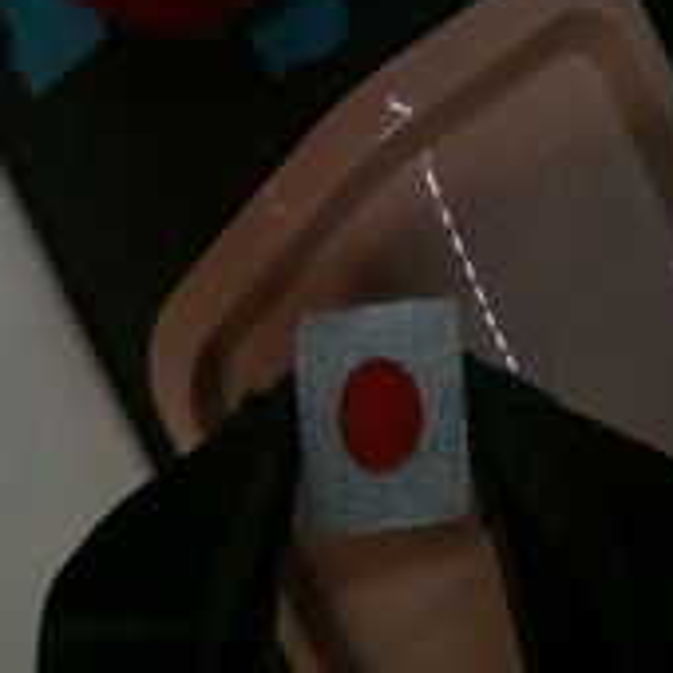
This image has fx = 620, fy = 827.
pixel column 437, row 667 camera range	17cm
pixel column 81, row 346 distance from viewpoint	17cm
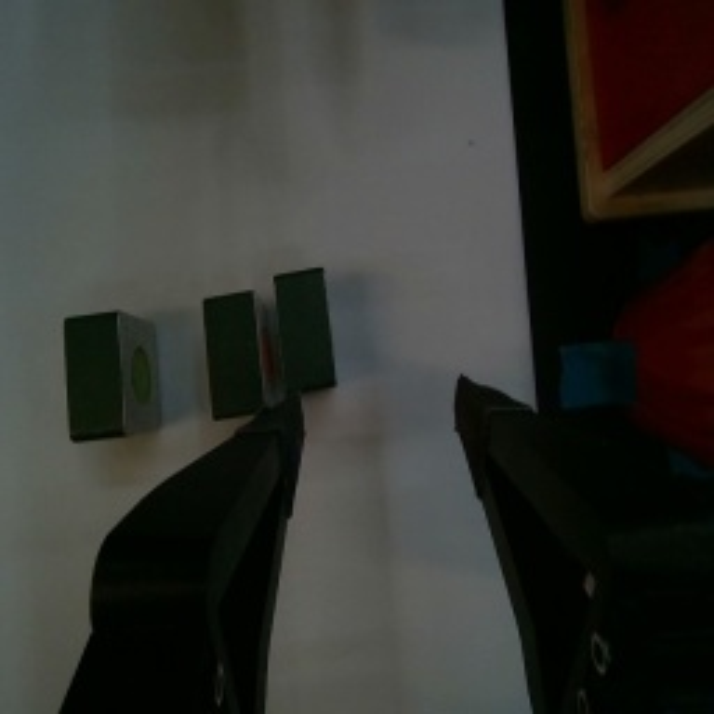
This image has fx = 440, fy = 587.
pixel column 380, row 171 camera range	22cm
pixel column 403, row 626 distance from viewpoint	21cm
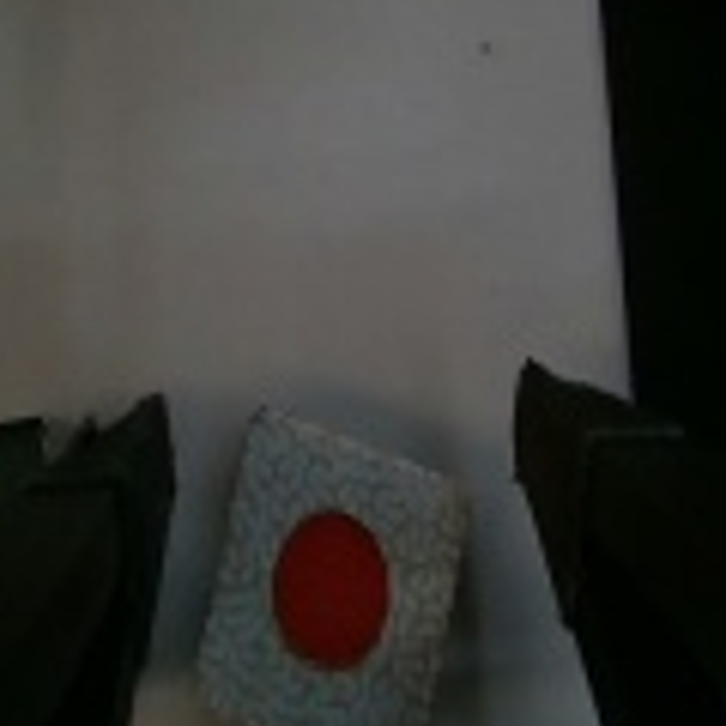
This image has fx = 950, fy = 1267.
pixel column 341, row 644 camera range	16cm
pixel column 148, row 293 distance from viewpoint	18cm
